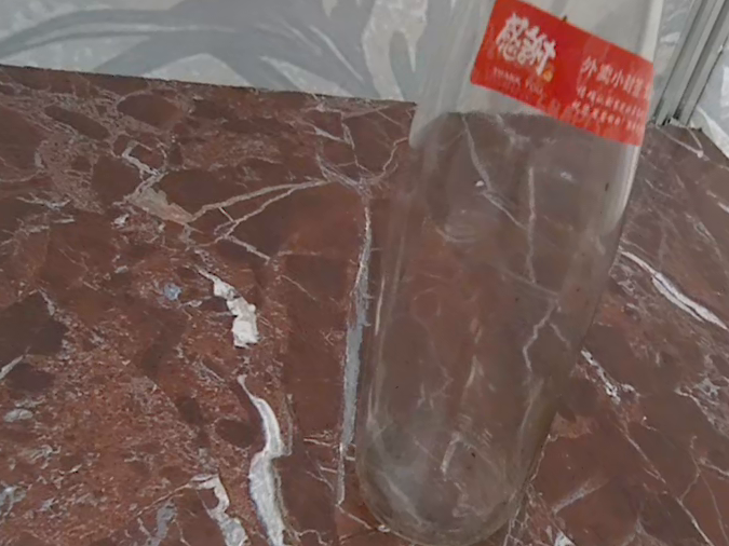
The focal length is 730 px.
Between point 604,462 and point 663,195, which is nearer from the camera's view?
point 604,462

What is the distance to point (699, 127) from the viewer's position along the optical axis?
710mm

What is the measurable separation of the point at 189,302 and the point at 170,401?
0.06 m

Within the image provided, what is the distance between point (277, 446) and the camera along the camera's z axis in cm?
32.3

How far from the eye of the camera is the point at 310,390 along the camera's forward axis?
1.149 feet

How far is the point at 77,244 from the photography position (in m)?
0.40

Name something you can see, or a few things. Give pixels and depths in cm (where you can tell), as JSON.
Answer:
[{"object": "red label", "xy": [559, 69], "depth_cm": 18.1}, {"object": "bottle", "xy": [487, 344]}]

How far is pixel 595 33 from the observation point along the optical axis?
0.18 metres

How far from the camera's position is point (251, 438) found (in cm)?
32.4

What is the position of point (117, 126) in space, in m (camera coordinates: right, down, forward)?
(-0.136, -0.076, 0.485)

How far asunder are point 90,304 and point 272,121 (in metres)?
0.20

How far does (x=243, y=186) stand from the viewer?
0.46 meters

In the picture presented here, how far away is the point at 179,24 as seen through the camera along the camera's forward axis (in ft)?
1.94

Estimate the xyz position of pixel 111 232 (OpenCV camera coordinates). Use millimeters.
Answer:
(-120, -16, 411)

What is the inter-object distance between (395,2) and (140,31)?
0.19 metres

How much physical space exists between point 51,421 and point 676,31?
0.62m
